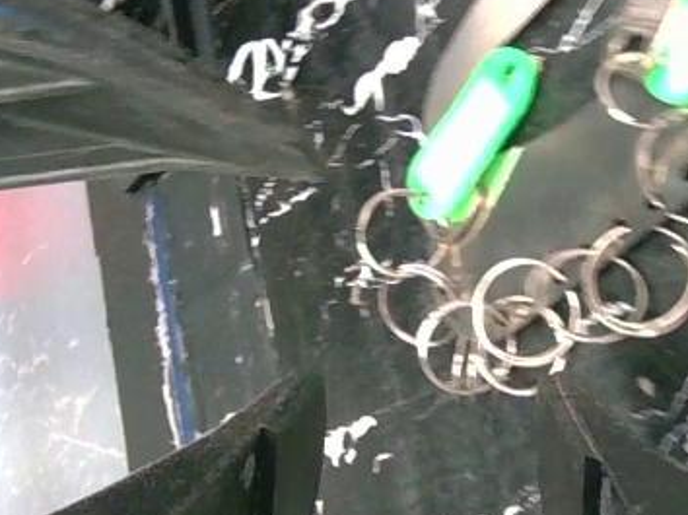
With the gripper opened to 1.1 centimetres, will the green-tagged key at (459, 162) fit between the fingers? nope
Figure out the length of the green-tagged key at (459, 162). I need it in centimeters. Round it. 5
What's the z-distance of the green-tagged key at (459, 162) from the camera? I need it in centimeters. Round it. 21
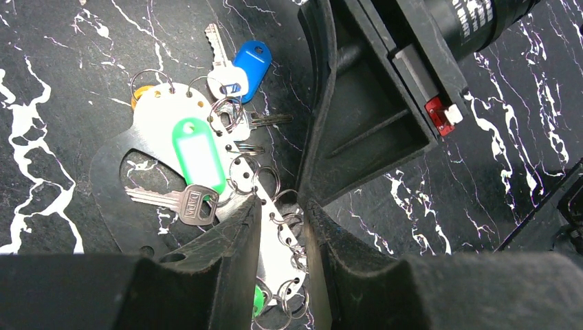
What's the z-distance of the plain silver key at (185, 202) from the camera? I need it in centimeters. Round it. 17
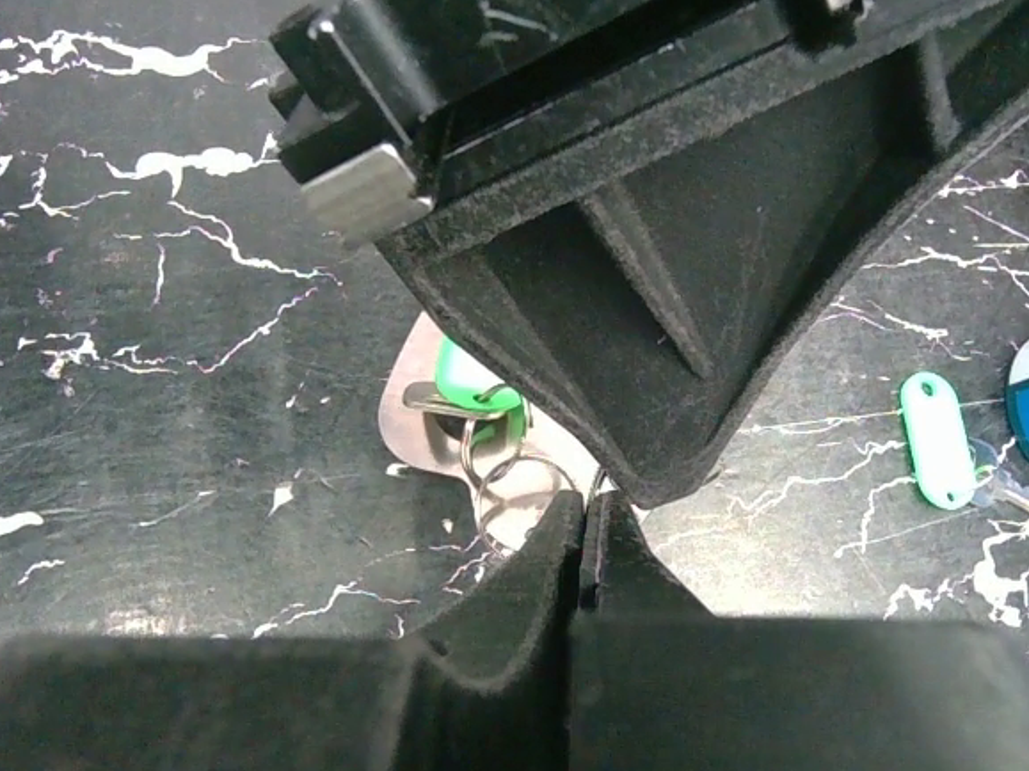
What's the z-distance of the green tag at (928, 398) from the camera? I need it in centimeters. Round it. 27
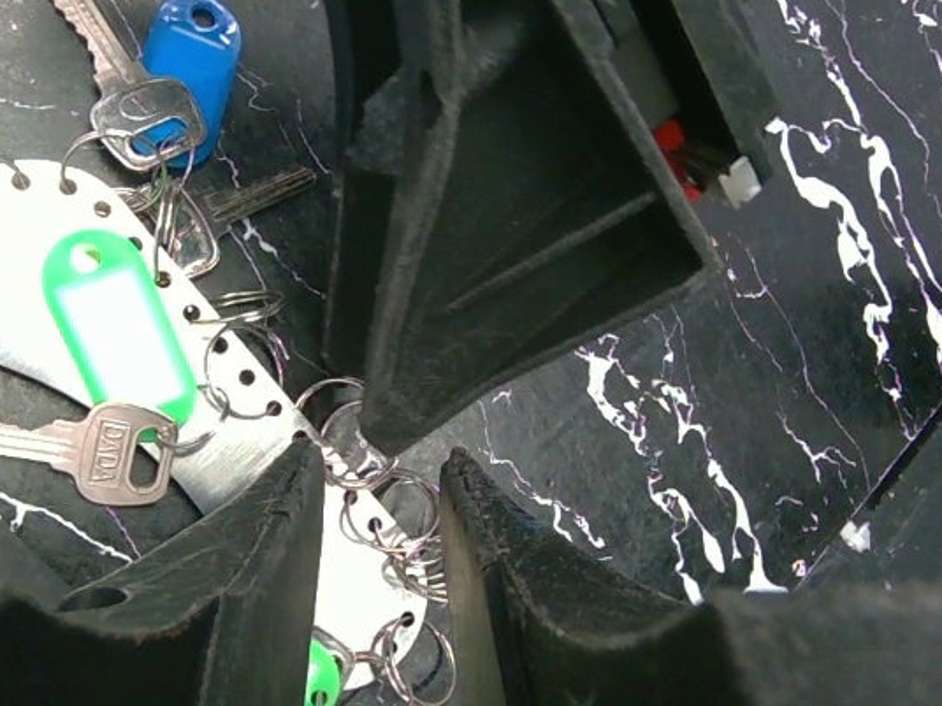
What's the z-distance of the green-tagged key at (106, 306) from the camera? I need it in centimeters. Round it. 16
